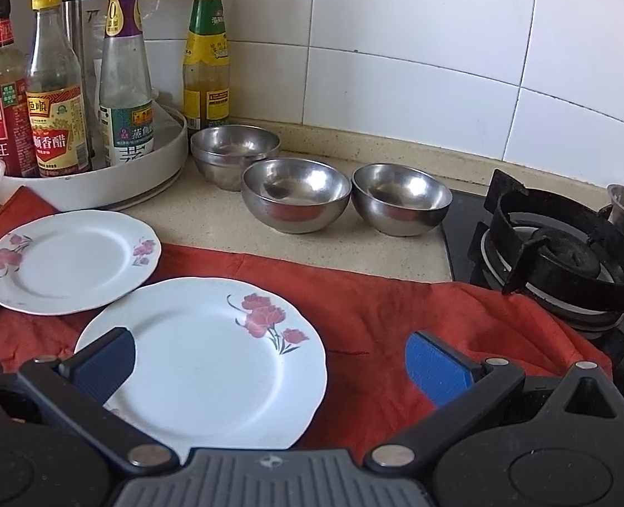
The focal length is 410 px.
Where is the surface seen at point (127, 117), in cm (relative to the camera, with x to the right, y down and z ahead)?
(-19.7, -14.6, 39.6)

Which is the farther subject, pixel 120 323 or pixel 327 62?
pixel 327 62

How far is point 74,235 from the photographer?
0.375 metres

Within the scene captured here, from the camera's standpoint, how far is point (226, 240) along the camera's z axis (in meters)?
0.421

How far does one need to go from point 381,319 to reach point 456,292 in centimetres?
7.9

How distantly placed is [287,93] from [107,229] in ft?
1.158

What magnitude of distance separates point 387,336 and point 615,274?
12.46 inches

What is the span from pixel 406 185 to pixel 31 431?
0.474 metres

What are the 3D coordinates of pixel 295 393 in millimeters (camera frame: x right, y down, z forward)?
(-10, 90, 258)

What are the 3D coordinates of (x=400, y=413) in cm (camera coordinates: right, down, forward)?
(6.3, 11.1, 26.9)

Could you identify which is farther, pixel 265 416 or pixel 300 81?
pixel 300 81

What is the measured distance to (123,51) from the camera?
0.361 m

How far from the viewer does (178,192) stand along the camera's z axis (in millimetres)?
491

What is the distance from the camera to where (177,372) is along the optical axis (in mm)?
268

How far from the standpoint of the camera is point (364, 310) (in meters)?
0.348

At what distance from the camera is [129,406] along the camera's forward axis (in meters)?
0.238

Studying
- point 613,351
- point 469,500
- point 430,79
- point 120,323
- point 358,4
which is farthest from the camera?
point 430,79

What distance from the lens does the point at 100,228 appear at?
1.275 feet

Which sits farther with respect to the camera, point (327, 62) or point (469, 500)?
point (327, 62)

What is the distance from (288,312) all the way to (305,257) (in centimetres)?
10.4

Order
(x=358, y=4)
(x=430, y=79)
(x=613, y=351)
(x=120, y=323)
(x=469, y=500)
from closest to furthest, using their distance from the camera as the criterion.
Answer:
(x=469, y=500) < (x=120, y=323) < (x=613, y=351) < (x=358, y=4) < (x=430, y=79)

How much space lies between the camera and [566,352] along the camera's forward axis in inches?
10.41

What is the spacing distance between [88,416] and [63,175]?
0.415 metres
